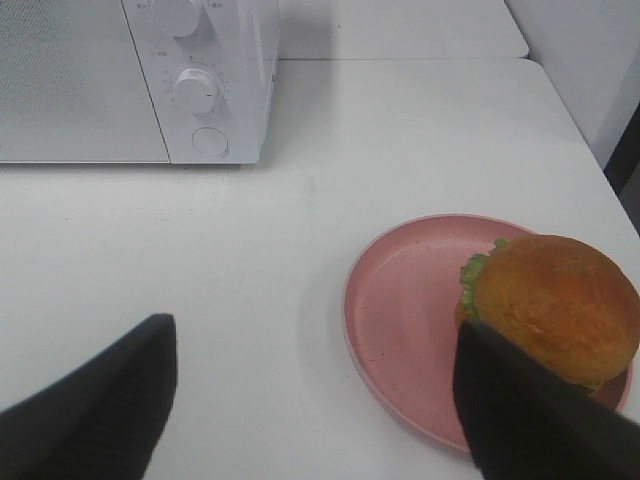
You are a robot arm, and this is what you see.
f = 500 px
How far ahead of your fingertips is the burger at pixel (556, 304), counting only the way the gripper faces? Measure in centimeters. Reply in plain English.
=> For the fingertips to be even with the burger at pixel (556, 304), the arm must advance 14.3 centimeters.
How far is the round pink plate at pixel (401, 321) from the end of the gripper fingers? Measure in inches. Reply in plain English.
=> The separation between the fingertips and the round pink plate at pixel (401, 321) measures 11.3 inches.
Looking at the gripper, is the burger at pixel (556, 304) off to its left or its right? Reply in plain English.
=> In this image, the burger at pixel (556, 304) sits on the gripper's right.
